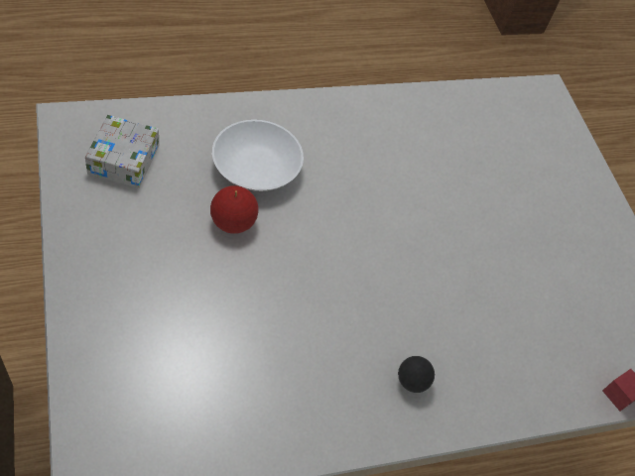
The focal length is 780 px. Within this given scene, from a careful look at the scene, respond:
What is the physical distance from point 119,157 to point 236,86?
4.894ft

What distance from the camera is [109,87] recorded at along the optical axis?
2.37m

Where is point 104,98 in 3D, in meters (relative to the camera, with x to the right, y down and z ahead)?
(-0.640, -0.419, 2.345)

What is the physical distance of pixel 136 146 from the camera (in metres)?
1.02

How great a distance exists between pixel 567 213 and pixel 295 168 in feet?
1.30

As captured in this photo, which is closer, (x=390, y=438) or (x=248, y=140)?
(x=390, y=438)

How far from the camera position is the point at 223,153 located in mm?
1067

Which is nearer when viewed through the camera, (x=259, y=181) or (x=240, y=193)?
(x=240, y=193)

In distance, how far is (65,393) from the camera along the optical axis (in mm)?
860

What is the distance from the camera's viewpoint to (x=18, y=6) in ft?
8.24

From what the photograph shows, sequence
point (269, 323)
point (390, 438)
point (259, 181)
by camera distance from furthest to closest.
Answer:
point (259, 181) > point (269, 323) > point (390, 438)

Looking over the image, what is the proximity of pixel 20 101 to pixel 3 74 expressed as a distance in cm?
12.3

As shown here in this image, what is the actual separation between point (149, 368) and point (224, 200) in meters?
0.23

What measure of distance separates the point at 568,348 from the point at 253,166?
47.9 centimetres

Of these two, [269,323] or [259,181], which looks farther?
[259,181]

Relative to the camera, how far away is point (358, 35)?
2676 mm

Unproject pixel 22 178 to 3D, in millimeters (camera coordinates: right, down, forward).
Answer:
(-810, -165, 2140)

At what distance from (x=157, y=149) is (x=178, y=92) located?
1.39 metres

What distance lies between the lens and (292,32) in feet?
8.64

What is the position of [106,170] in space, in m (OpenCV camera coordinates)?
(-0.274, -0.088, 1.013)

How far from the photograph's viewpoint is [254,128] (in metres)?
1.09

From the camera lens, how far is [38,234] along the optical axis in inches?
80.59

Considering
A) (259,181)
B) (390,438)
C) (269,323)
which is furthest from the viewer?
(259,181)
